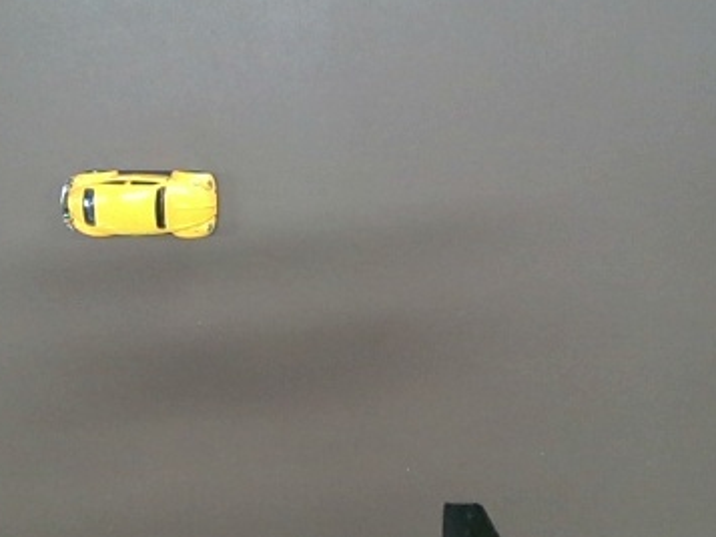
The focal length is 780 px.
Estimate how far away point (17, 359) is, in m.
0.59
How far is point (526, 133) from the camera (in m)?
0.57
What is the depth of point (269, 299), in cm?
58.4
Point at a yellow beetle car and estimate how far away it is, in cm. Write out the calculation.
Position in the image: (105, 203)
Edges: (61, 204), (215, 204)
Size in the image = 215 - 61 = 154 px
Real size ~ 10.8 cm
Distance from the camera = focal length * real size / size in the image = 780 * 10.8 / 154 = 54.7 cm
